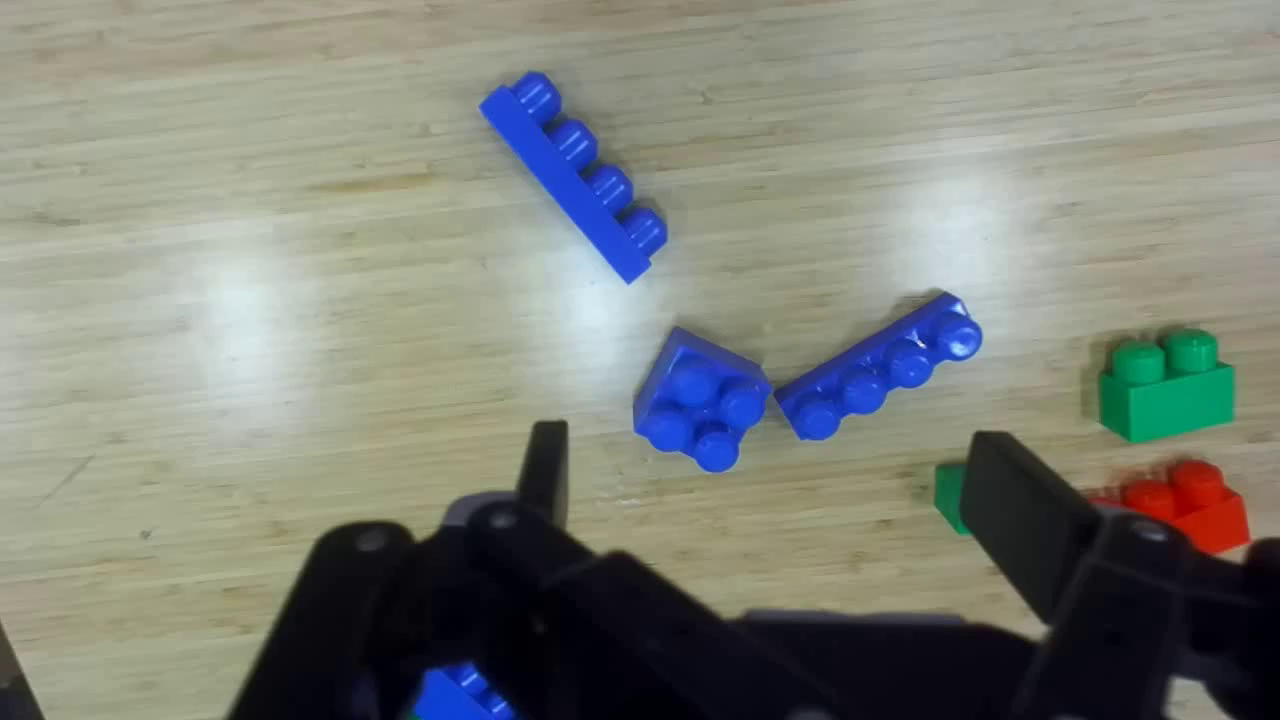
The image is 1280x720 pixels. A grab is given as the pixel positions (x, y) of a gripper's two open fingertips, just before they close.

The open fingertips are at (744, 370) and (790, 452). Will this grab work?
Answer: No

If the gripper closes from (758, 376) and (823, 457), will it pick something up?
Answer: No

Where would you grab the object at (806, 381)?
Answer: [[857, 308], [884, 417]]

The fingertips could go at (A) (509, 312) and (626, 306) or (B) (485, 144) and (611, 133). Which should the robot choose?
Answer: B

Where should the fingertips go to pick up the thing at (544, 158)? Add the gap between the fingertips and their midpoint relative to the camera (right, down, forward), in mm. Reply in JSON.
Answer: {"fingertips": [[544, 207], [621, 141]], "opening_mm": 58, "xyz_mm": [-34, -110, 427]}

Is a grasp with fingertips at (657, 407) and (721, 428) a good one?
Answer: No

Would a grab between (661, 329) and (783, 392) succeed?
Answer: Yes

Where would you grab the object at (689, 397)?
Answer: [[637, 372], [763, 424]]

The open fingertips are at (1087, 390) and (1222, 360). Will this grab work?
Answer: Yes

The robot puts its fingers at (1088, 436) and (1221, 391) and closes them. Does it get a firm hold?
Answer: Yes

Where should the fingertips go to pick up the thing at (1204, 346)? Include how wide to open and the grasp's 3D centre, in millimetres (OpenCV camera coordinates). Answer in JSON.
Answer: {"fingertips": [[1084, 383], [1223, 342]], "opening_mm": 89, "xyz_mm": [330, 0, 472]}

